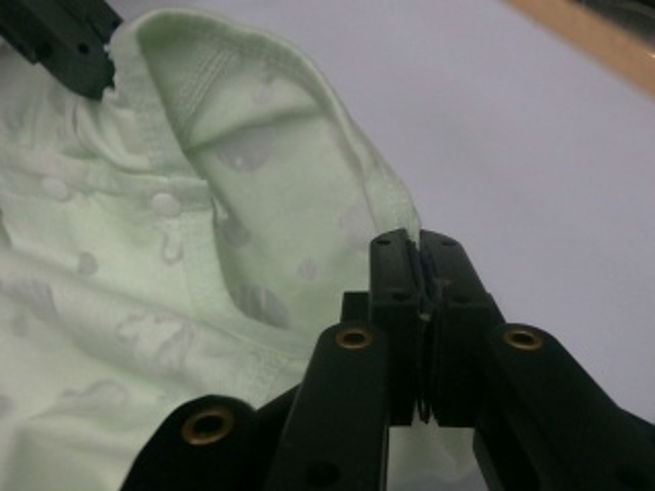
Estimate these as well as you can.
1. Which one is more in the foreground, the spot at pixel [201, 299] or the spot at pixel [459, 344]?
The spot at pixel [459, 344] is closer to the camera.
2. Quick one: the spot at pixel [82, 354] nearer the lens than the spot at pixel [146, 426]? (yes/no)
No
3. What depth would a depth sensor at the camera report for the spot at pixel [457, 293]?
It's roughly 7.6 cm from the lens.
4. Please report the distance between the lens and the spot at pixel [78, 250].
Approximately 16.6 cm.
